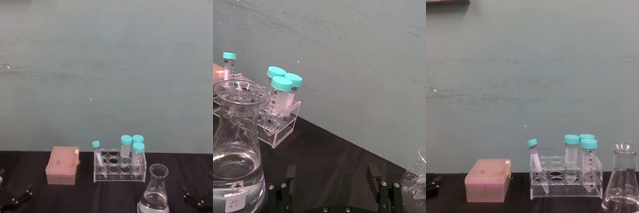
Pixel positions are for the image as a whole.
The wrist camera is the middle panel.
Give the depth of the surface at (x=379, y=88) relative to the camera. Depth: 0.633m.
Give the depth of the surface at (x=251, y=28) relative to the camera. Depth: 0.724m.
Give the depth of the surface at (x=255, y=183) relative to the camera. Depth: 0.185m.
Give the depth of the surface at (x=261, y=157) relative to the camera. Depth: 0.298m.
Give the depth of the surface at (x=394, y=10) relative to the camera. Depth: 0.538m.
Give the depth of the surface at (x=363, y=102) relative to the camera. Depth: 0.670m.
